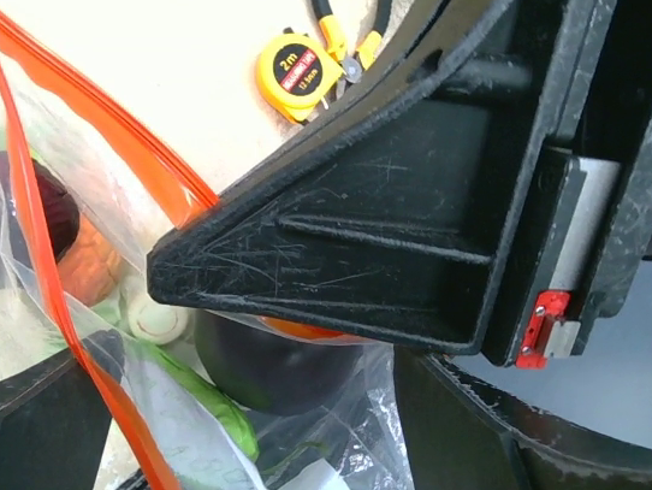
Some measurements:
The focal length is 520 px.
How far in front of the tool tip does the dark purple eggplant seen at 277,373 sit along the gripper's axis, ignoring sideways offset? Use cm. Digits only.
2.2
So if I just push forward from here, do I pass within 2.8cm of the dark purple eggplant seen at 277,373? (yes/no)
no
